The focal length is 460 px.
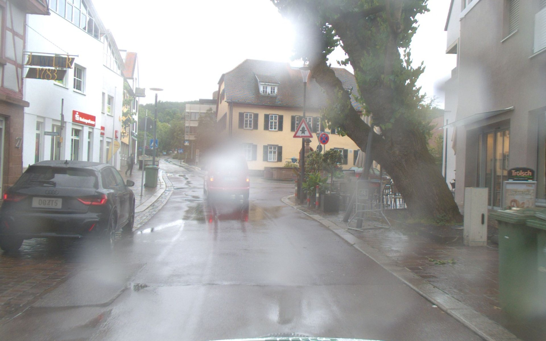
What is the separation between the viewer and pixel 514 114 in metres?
13.4

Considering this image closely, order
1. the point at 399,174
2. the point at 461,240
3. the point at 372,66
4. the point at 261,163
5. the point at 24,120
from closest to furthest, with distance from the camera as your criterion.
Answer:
1. the point at 461,240
2. the point at 372,66
3. the point at 399,174
4. the point at 24,120
5. the point at 261,163

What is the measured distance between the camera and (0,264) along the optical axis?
22.5 feet

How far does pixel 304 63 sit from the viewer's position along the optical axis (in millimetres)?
13602

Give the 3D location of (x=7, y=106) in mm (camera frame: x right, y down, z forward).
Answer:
(-7397, -1601, 12577)

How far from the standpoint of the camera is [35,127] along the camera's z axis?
2374 centimetres

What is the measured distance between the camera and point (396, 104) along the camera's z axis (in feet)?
33.7

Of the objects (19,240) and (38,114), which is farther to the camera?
(38,114)

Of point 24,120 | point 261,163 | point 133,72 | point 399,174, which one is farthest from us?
point 133,72

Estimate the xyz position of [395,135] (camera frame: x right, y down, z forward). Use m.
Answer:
(2.83, -0.75, 11.02)

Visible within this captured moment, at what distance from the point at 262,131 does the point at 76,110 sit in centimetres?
2228

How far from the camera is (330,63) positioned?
12.9m

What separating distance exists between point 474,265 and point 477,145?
1156 centimetres

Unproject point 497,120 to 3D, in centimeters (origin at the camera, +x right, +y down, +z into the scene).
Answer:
(705, -146, 1474)

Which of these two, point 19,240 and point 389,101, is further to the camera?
point 389,101

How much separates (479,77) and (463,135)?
2496mm

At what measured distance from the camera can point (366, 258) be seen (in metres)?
7.69

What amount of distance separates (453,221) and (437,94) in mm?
49879

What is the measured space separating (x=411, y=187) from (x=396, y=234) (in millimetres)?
1709

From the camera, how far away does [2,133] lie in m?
12.6

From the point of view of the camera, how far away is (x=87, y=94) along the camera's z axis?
95.6 feet

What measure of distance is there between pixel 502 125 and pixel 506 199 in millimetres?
7615

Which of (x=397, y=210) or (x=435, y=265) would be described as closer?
(x=435, y=265)
